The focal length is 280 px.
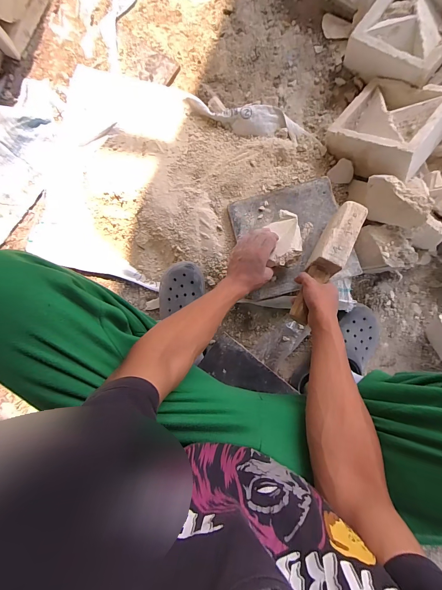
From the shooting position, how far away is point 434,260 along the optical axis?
0.698 metres

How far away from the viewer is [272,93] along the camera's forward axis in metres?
0.721

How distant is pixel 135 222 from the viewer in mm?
705

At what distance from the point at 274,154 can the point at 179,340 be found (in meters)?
0.557

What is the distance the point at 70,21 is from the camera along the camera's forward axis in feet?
2.606

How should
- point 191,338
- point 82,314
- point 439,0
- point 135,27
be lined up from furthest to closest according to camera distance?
point 135,27, point 439,0, point 191,338, point 82,314

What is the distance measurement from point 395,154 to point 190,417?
0.644 m

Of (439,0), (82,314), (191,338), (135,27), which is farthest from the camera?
(135,27)

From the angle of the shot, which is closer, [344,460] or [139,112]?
[344,460]

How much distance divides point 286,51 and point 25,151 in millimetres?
753

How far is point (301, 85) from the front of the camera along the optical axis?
737 mm

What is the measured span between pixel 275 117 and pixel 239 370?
0.618 metres

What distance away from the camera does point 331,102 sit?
0.741 metres

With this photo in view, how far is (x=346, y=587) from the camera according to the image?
20.5 cm

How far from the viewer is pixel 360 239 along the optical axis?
2.131 feet

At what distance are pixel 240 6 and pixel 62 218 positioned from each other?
2.450ft

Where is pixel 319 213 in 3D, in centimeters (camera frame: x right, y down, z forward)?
(22.8, -18.9, 65.8)

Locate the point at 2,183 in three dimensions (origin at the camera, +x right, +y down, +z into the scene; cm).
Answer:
(-60.0, -30.6, 78.3)

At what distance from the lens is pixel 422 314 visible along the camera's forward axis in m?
0.696

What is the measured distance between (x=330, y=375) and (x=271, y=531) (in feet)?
0.689

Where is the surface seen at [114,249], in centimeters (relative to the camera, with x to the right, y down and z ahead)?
(-27.7, -11.9, 73.8)

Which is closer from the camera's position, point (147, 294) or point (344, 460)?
point (344, 460)

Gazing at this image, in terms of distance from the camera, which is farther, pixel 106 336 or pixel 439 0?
pixel 439 0
